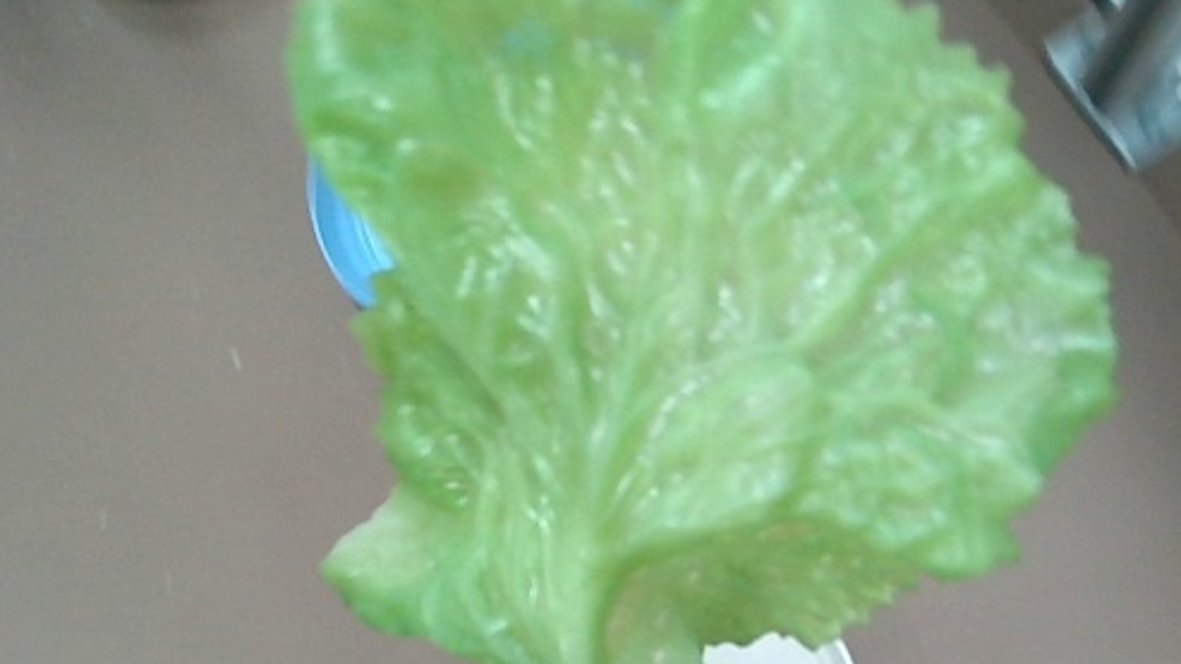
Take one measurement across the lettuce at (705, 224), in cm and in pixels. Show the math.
Actual size: about 11.5 cm
Edges: (339, 591), (921, 8)
Size in pixels = sqrt((921 - 339)^2 + (591 - 8)^2) = 824 px
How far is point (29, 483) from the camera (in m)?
0.59
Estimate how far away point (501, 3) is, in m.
0.11
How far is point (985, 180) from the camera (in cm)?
12.0
